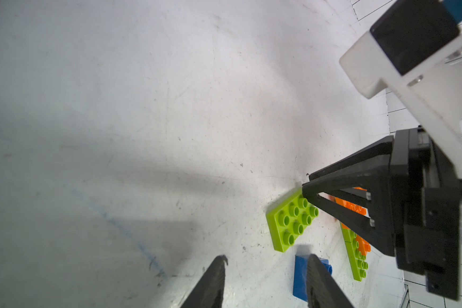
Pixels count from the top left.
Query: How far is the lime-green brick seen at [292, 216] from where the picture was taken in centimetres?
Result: 16.2
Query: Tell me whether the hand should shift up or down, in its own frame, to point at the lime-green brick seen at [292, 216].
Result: down
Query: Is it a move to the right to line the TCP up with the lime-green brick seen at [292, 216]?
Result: Yes
